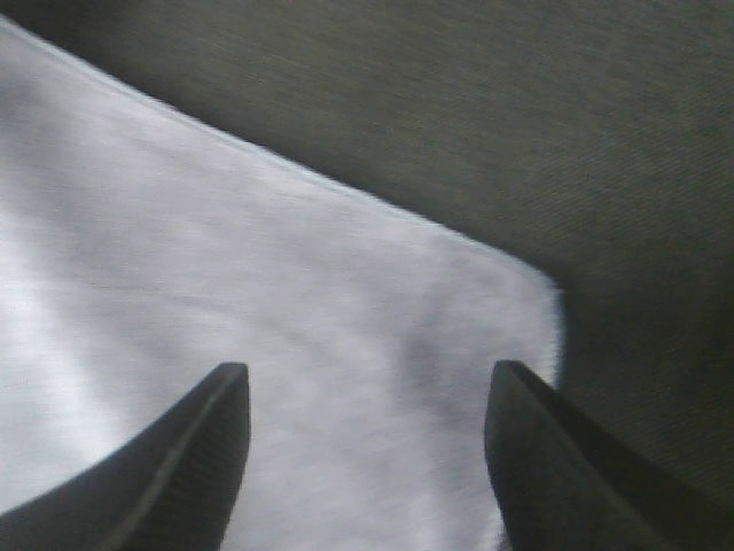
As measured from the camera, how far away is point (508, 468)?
0.348 ft

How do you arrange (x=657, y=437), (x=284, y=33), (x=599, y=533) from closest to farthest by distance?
(x=599, y=533) < (x=657, y=437) < (x=284, y=33)

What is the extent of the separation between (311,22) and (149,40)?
6.8 cm

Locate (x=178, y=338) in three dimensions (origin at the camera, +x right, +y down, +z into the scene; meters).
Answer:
(-0.071, 0.031, 0.217)

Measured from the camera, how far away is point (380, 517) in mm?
198

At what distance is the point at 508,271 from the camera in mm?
202

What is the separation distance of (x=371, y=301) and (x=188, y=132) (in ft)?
0.324

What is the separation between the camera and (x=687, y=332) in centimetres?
19.5

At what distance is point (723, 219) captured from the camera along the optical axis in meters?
0.195

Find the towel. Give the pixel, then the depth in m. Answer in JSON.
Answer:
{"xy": [288, 333], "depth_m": 0.211}

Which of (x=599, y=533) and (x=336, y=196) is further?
(x=336, y=196)

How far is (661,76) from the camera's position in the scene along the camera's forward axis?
0.675ft

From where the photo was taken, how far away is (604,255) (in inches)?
7.96

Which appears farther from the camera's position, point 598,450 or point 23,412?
point 23,412

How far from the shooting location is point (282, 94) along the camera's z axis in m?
0.223

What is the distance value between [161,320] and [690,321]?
18.9cm

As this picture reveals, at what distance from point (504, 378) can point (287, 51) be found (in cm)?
16.6

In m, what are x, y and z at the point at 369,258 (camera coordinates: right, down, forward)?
(0.001, 0.001, 0.210)
